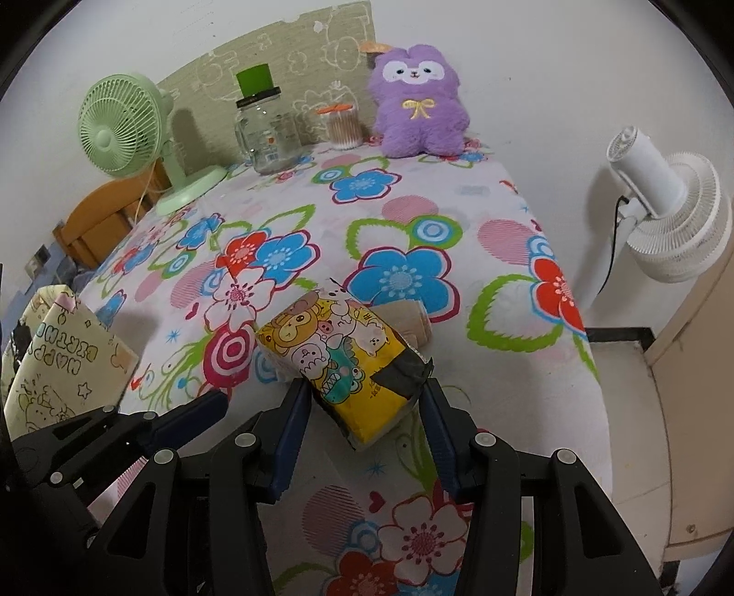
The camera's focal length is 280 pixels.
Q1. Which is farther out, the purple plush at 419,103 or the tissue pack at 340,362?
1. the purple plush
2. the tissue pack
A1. 1. the purple plush

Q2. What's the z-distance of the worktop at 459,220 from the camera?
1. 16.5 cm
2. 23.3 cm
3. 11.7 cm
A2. 2. 23.3 cm

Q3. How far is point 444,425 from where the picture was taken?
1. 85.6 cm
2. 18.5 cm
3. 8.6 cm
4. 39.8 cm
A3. 3. 8.6 cm

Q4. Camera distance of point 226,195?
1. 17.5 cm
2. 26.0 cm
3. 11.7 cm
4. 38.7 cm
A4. 4. 38.7 cm

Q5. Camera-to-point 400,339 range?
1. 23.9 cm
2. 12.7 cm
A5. 2. 12.7 cm

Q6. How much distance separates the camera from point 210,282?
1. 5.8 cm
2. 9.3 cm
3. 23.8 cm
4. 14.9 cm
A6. 3. 23.8 cm

